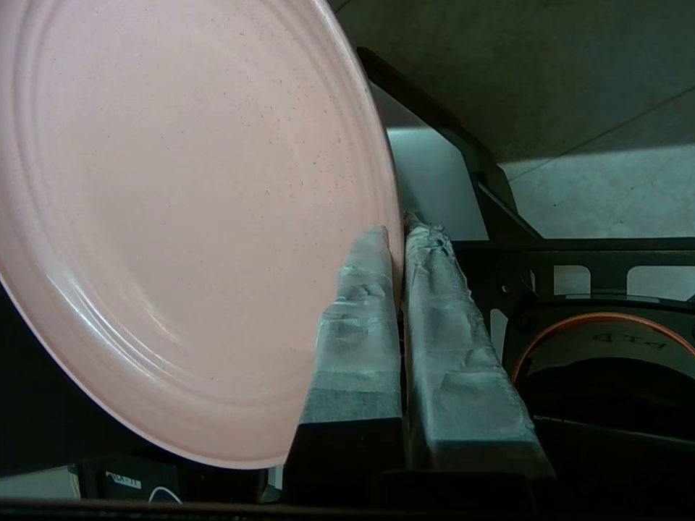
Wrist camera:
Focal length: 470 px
which one closer to camera, the spot at pixel 641,341 or the spot at pixel 492,201?
Pretty sure it's the spot at pixel 641,341.
If I'm looking through this camera, how far away is the spot at pixel 508,263 in mm?
Looks like 254 millimeters.
Depth reading at the spot at pixel 447,168 in mm?
The spot at pixel 447,168 sits about 479 millimeters away.
Compare the depth of the spot at pixel 670,124 and the spot at pixel 533,199; which is closer to the camera?
The spot at pixel 670,124 is closer.
How far is the spot at pixel 483,102 from me, looking through this camera in mm?
658 millimeters, roughly.
